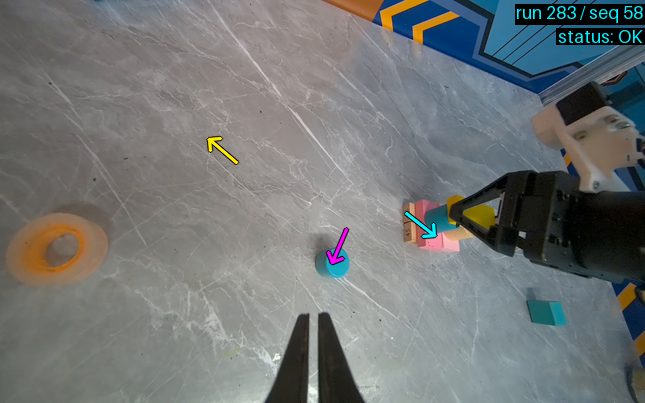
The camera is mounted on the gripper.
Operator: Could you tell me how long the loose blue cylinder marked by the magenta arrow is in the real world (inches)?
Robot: 1.5
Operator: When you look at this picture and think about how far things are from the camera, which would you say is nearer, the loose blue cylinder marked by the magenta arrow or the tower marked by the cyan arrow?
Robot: loose blue cylinder
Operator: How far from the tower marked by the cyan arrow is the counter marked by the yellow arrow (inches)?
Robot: 11.7
